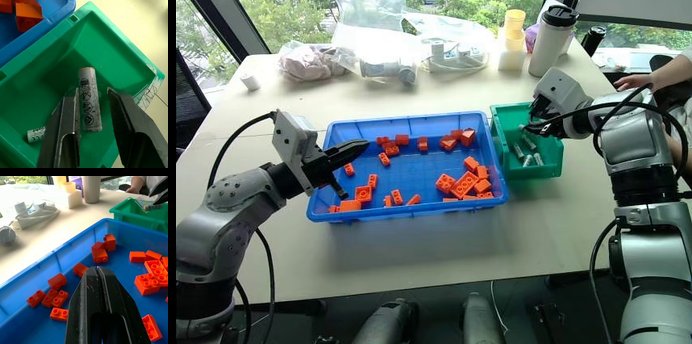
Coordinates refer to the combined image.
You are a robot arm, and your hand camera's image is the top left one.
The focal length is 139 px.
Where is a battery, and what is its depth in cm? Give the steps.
Pixel: (89, 99)
Edges: (85, 67), (93, 131)
Span in pixels = √((93 - 85)² + (131 - 67)²) = 64 px
Real span ≈ 5.9 cm
Depth = focal length · real span / span in pixels = 139 · 5.9 / 64 = 12.8 cm
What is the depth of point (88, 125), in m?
0.120
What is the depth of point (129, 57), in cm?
16.7
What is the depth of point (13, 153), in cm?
11.0
